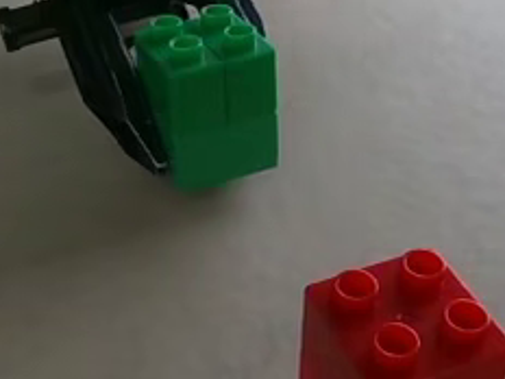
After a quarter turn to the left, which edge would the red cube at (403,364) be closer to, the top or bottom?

Top

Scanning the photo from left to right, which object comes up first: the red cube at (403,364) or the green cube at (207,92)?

The green cube

